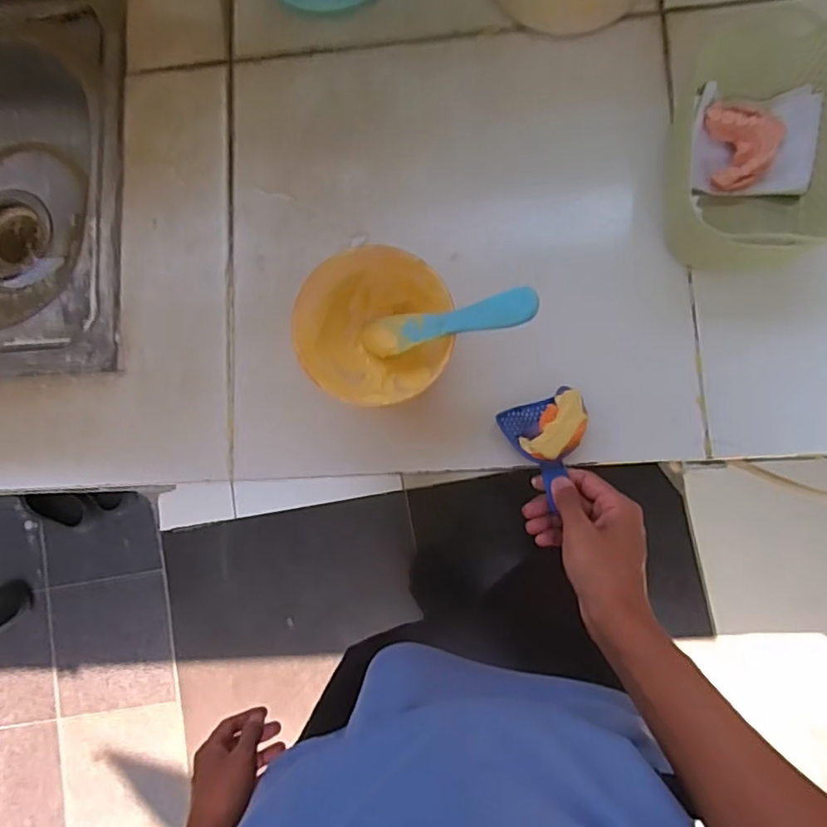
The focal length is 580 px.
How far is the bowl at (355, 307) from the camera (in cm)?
47.1
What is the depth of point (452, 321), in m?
0.423
